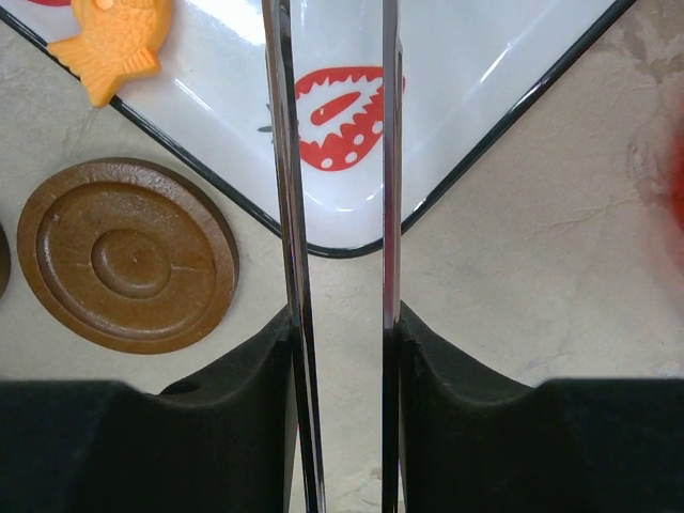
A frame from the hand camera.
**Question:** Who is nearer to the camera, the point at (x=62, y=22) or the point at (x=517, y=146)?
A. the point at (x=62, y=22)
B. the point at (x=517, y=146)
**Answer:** A

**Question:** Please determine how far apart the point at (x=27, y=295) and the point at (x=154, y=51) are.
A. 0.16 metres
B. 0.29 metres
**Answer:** A

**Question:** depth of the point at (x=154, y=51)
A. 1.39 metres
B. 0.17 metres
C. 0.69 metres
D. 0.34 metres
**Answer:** B

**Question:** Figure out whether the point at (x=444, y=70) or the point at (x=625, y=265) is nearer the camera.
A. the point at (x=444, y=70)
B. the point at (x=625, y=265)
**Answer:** A

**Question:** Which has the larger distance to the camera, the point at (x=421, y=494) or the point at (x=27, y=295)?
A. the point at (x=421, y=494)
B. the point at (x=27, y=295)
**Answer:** B

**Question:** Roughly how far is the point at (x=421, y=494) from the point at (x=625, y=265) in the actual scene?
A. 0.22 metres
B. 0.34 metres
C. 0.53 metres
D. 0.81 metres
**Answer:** A

